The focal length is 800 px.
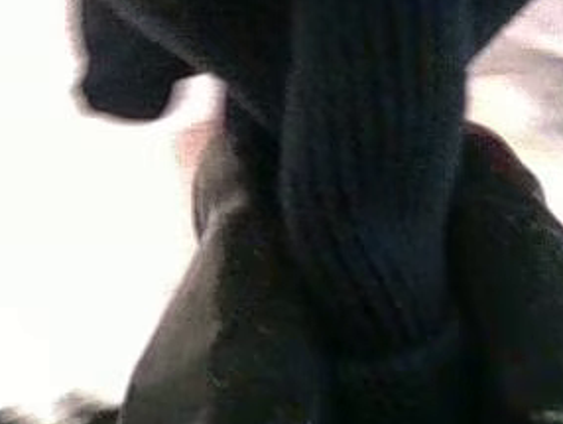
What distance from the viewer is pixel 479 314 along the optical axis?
0.203 ft

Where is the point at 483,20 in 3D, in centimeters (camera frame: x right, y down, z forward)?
(1.6, -1.5, 6.2)

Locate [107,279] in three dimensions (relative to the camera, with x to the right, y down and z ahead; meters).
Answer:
(-0.161, 0.061, 0.726)

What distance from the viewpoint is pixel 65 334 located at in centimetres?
70.5

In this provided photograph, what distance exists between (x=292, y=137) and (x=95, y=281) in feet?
2.258

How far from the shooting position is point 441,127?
59mm

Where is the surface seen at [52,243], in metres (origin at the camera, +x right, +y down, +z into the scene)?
(-0.213, 0.029, 0.727)

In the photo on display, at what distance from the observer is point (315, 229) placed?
0.061 m

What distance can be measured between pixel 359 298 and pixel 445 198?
1.0 centimetres

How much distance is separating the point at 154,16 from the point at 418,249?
2.8 centimetres

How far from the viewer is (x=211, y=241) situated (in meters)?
0.066

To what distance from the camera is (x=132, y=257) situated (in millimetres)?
737

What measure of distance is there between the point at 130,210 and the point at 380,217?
703 mm

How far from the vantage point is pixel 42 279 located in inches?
28.20

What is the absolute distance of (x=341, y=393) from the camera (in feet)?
0.204

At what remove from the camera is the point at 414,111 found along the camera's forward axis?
5.7 cm
